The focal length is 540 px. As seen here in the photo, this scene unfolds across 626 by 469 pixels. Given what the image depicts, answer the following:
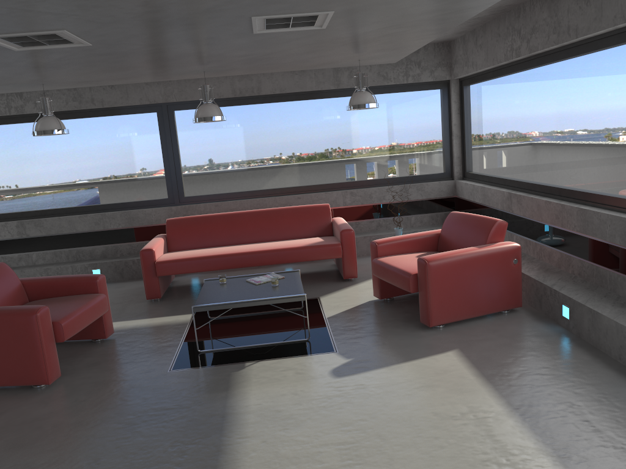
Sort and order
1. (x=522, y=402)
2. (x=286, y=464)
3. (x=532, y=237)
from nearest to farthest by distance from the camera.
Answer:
(x=286, y=464), (x=522, y=402), (x=532, y=237)

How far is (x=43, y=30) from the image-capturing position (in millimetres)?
3533

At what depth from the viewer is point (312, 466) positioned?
3039mm

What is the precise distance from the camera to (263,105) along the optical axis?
26.2 ft

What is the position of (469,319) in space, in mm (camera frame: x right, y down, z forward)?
(1472, 798, 5108)

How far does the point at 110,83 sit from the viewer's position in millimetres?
6516

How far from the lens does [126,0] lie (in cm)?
300

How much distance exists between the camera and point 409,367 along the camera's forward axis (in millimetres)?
4182

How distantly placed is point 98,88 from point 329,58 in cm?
359

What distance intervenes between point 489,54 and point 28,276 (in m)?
6.87

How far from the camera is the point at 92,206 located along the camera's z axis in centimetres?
798

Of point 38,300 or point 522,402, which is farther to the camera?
point 38,300

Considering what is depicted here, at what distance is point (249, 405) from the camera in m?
3.80

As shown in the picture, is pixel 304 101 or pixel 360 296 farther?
pixel 304 101

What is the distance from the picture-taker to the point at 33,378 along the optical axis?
432 cm

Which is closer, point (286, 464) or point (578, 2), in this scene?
point (286, 464)

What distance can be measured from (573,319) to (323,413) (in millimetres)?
2366

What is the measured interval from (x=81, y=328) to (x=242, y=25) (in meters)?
2.87

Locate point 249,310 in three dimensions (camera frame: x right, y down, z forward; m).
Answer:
(-0.69, 0.83, 5.94)

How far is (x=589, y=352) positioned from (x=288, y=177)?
5062 millimetres

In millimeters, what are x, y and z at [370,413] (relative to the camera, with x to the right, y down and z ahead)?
(380, 1175, 3563)

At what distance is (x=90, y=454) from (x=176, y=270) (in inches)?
127

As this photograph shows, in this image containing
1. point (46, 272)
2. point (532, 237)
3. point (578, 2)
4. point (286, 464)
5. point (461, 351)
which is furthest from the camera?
point (46, 272)
